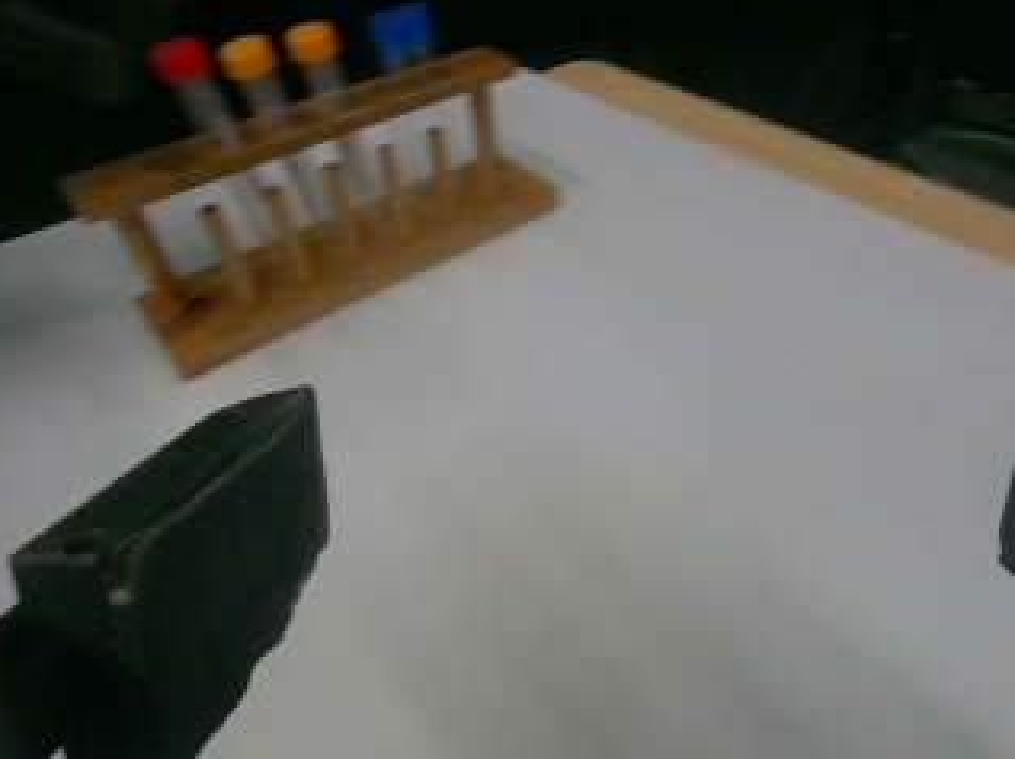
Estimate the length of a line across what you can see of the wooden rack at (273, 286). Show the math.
Actual size ~ 20.5 cm
Edges: (144, 272), (500, 154)
Size in the image = sqrt((500 - 144)**2 + (272 - 154)**2) = 375 px
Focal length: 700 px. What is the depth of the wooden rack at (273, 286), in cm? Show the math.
Depth = focal length * actual size / size in the image = 700 * 20.5 / 375 = 38.3 cm
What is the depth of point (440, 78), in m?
0.390
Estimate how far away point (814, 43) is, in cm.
146.7
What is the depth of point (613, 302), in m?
0.378
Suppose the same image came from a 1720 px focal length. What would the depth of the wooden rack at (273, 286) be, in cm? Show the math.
Depth = focal length * actual size / size in the image = 1720 * 20.5 / 375 = 94.0 cm
